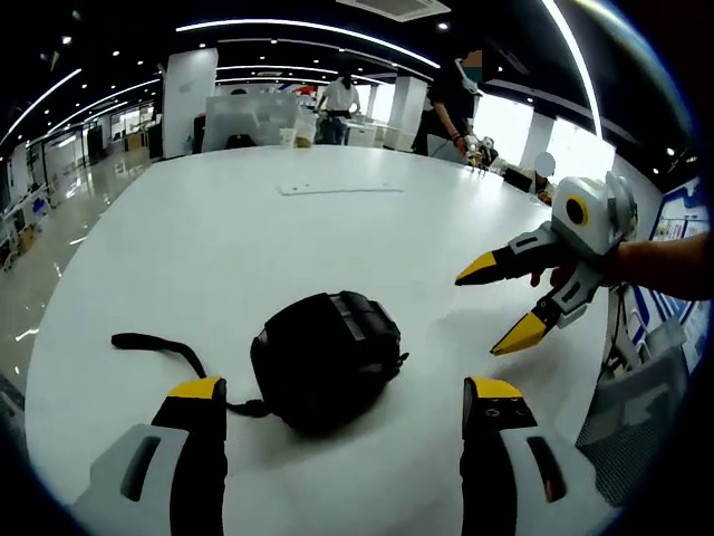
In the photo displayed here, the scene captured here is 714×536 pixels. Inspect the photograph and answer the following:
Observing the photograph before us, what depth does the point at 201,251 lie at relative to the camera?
0.865 ft

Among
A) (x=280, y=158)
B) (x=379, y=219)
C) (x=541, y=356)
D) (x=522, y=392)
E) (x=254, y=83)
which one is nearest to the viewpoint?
(x=522, y=392)

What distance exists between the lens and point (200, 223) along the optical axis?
31.4cm

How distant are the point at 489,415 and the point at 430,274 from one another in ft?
0.796

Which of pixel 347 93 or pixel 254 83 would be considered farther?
pixel 254 83

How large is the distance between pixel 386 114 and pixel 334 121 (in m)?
3.761

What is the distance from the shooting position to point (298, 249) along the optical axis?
297 mm

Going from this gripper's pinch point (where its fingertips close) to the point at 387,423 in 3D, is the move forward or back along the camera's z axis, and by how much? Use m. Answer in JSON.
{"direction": "forward", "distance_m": 0.031}

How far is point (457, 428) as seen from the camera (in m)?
0.145

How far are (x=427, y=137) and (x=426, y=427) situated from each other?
60.17 inches

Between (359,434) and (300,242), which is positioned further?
(300,242)

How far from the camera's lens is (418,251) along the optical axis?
0.339m

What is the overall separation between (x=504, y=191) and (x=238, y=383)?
1.356 metres

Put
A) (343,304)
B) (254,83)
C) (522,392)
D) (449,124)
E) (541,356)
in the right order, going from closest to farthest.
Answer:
1. (343,304)
2. (522,392)
3. (541,356)
4. (449,124)
5. (254,83)

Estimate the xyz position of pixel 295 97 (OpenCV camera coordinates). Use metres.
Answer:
(-0.256, -0.782, 0.822)

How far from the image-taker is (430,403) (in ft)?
0.531

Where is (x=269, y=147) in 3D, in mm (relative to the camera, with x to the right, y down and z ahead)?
(-341, -512, 833)

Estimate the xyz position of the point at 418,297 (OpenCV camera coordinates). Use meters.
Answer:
(0.076, 0.028, 0.260)

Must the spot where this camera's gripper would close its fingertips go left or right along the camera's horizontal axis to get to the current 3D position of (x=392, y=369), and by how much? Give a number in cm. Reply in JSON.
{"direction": "right", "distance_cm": 2.2}

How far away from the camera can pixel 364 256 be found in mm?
307

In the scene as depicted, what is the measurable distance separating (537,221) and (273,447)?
1.016 metres

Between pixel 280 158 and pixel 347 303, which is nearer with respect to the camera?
pixel 347 303

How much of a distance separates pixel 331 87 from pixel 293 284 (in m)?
2.970

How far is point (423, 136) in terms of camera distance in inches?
51.32

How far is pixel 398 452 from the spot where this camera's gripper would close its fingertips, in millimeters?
76

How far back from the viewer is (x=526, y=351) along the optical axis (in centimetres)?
21.1

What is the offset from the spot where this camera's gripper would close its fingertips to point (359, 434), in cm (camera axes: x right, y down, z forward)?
(0.2, 5.5, 2.2)
